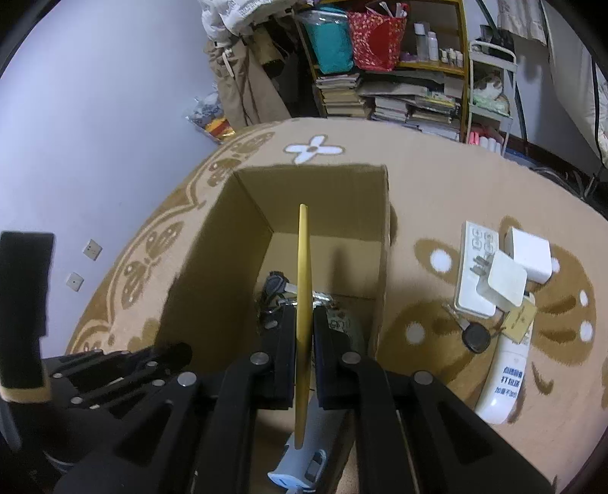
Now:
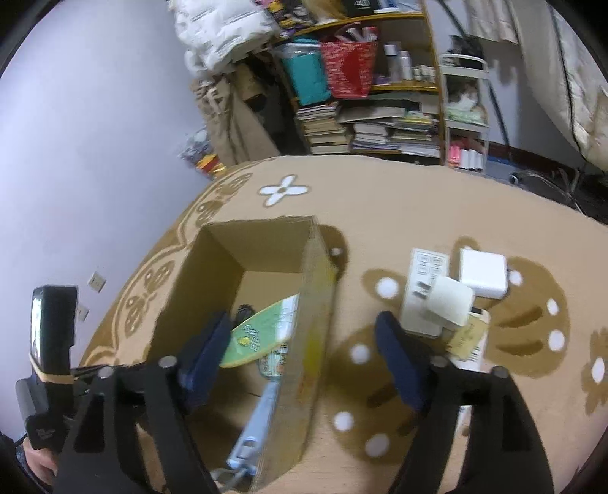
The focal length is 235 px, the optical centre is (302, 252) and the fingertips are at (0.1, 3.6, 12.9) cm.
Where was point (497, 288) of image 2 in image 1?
[544, 272]
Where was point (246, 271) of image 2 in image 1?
[274, 233]
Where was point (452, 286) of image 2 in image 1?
[510, 264]
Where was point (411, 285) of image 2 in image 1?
[467, 259]
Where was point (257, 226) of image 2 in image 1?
[308, 174]
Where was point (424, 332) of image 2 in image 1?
[478, 310]
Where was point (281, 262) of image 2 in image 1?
[322, 223]
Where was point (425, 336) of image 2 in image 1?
[477, 315]
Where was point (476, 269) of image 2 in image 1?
[526, 250]
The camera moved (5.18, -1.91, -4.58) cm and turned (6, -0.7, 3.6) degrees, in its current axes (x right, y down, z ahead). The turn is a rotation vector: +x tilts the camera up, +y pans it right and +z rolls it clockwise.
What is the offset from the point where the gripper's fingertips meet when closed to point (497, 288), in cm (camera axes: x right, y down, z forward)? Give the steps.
Match in image 1: (544, 272)
Lens distortion: too large to triangulate
Depth: about 19.0 cm
Right of the camera: about 21.5 cm
Down from the camera: about 3.9 cm
Offset = (right, down, depth) - fingertips = (21.5, 3.9, 19.0) - (0.1, 3.6, 12.9) = (21.4, 0.3, 6.1) cm
Between the fingers? no
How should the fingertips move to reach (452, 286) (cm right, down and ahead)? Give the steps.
Match in image 1: (510, 264)
Lens distortion: too large to triangulate
Depth: about 20.6 cm
Right of the camera: about 15.5 cm
Down from the camera: about 3.5 cm
Offset = (right, down, depth) - fingertips = (15.5, 3.5, 20.6) - (0.1, 3.6, 12.9) = (15.4, -0.1, 7.7) cm
Between the fingers? no
